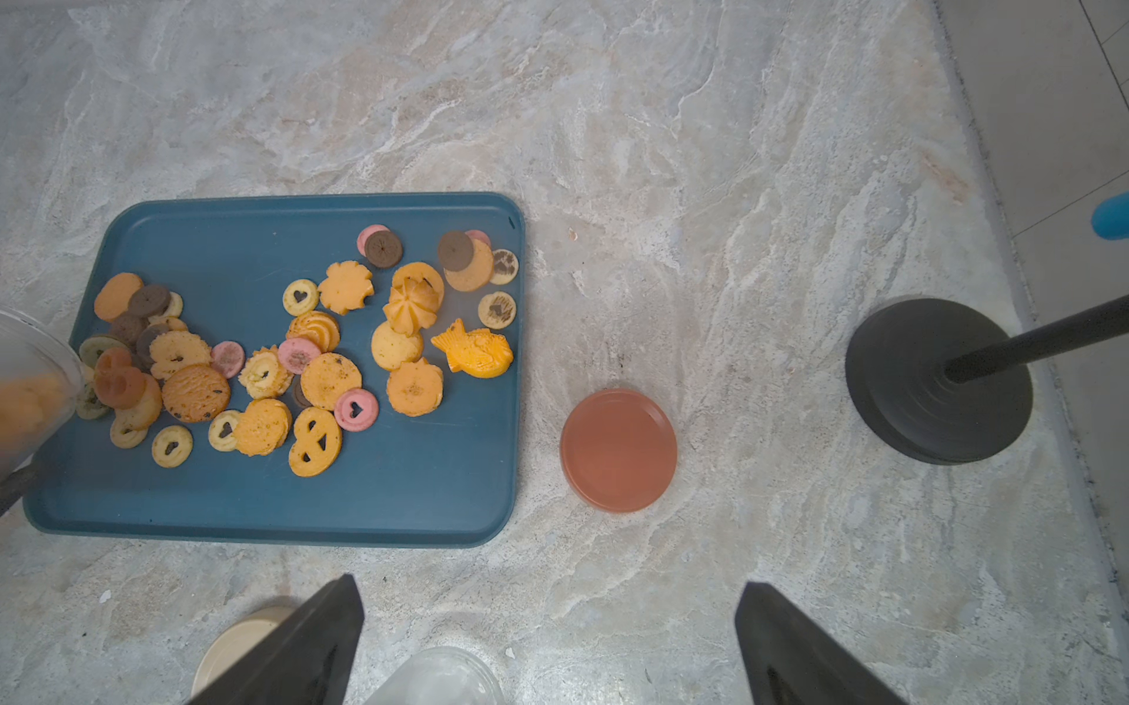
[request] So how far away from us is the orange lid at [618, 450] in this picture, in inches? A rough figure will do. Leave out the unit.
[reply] 11
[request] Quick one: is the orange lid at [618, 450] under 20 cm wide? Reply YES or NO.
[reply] YES.
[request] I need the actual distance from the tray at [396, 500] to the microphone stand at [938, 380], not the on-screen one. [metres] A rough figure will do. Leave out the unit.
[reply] 0.40
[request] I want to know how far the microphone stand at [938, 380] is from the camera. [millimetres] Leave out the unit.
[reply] 279
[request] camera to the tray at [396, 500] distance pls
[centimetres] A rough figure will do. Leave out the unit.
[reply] 30
